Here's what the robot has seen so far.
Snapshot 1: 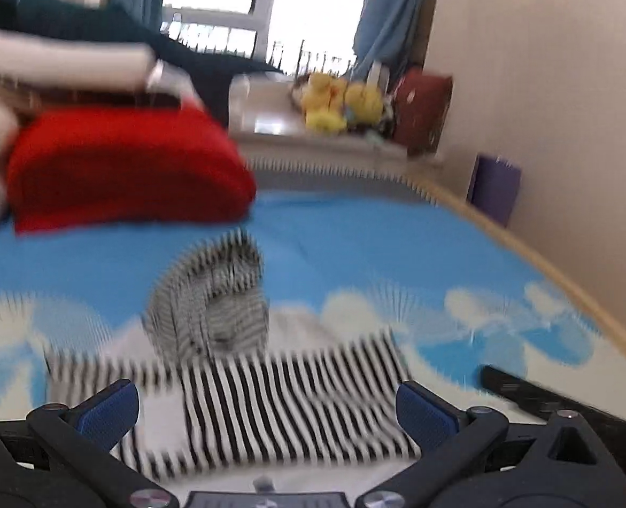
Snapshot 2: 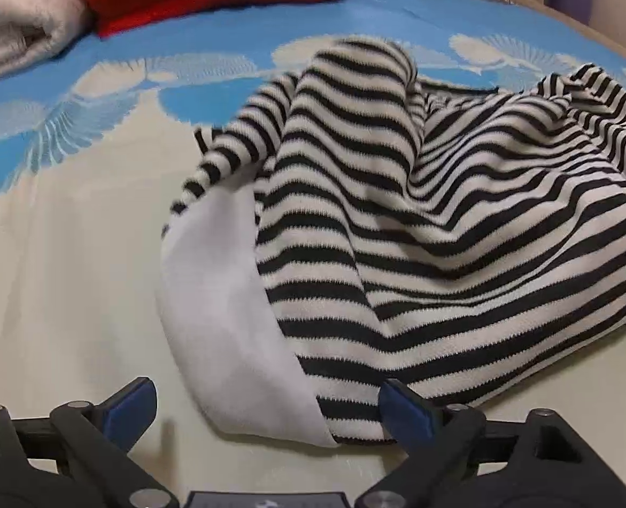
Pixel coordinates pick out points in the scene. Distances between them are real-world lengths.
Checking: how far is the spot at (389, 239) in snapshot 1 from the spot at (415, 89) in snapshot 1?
approximately 0.93 metres
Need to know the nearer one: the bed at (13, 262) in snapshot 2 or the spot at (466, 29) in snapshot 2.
the bed at (13, 262) in snapshot 2
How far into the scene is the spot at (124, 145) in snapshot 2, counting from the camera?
approximately 0.34 metres
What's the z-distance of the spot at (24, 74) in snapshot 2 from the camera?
approximately 0.58 metres
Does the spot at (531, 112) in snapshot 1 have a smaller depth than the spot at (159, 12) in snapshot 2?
no
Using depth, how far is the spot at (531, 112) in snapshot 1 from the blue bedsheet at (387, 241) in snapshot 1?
approximately 0.97 metres
